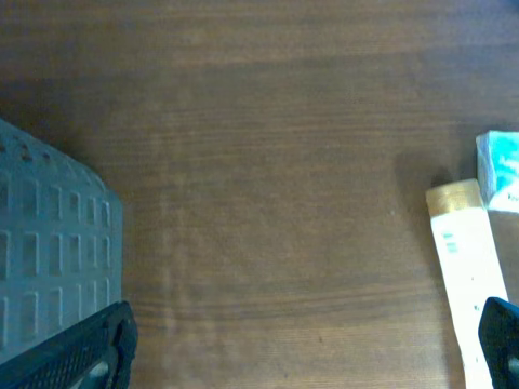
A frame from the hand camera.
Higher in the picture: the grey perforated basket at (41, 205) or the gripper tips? the grey perforated basket at (41, 205)
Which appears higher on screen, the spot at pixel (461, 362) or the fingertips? the fingertips
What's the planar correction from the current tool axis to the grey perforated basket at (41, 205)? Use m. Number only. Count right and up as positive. (-0.170, -0.031)
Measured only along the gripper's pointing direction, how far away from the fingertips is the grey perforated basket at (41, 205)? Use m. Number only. 0.124
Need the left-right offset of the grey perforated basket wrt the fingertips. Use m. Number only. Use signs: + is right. -0.170
